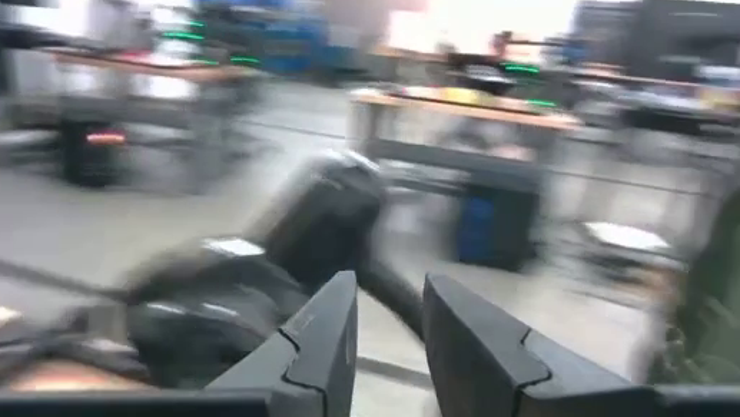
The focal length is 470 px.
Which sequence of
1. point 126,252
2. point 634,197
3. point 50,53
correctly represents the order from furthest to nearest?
point 634,197 > point 50,53 > point 126,252

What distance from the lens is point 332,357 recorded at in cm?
6.7

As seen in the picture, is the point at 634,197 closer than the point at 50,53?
No

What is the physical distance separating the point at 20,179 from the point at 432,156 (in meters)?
2.76

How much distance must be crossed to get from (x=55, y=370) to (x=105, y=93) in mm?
3147

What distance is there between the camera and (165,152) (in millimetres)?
3430

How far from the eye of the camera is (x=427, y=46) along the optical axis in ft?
8.95

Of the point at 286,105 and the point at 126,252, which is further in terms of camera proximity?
the point at 286,105

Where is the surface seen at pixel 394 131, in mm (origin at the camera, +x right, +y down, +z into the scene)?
(157, -512, 3118)

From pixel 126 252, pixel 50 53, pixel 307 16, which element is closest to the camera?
pixel 126 252

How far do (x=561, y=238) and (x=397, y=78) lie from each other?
1417 mm

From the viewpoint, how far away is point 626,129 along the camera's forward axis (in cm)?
273.2

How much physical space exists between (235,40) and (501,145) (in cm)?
229.8

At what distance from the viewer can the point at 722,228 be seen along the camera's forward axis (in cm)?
22.0

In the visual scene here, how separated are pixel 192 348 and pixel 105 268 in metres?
2.27

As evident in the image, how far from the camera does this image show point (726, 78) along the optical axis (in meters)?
2.67

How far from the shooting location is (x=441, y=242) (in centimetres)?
281.9

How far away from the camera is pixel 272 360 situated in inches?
2.55

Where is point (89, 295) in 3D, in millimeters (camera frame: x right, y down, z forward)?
(-1208, 375, 1945)

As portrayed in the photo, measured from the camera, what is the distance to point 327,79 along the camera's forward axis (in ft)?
15.39

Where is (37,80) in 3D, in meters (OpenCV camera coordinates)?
(-2.433, -0.933, 3.313)

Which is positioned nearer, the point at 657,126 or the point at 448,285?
the point at 448,285

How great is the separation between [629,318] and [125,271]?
7.799 feet
